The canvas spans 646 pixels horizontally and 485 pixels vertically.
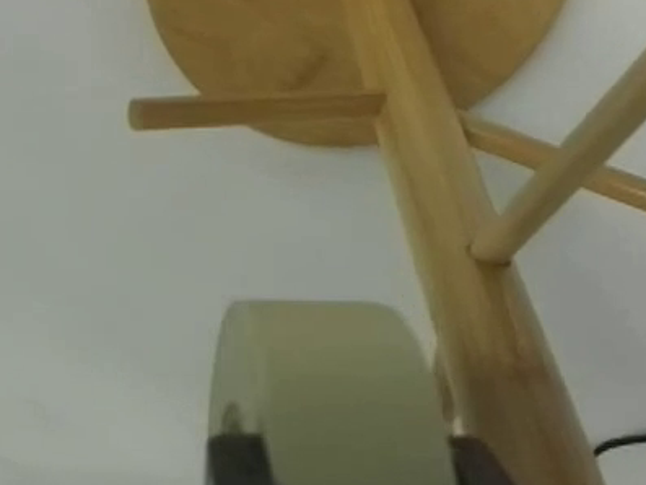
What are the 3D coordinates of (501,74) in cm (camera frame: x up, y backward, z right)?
(6.3, -48.3, 6.6)

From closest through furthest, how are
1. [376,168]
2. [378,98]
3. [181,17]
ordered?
[378,98] → [181,17] → [376,168]

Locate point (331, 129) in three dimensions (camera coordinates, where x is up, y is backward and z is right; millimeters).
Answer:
(44, -486, 2)

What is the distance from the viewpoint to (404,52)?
14.61 inches

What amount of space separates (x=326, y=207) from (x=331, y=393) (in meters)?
0.366

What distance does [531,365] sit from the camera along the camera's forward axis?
24.8 centimetres

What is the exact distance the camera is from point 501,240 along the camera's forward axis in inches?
10.44

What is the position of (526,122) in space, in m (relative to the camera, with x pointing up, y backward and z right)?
(0.047, -0.513, 0.080)

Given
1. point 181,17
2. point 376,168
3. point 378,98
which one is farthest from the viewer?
point 376,168

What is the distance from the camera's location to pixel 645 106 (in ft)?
0.731

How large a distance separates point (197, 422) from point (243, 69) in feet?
0.649

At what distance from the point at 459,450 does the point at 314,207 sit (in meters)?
0.367

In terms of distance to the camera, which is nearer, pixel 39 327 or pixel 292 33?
pixel 292 33

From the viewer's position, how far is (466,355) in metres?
0.254

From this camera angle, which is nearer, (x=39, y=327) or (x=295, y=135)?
(x=295, y=135)

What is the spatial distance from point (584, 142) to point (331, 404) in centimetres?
9.3

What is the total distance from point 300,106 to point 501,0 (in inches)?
6.03

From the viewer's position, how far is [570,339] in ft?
1.884

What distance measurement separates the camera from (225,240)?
21.01 inches

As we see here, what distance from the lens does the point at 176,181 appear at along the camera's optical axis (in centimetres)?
51.4

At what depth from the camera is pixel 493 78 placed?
1.588 ft

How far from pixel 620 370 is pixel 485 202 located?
0.310 m
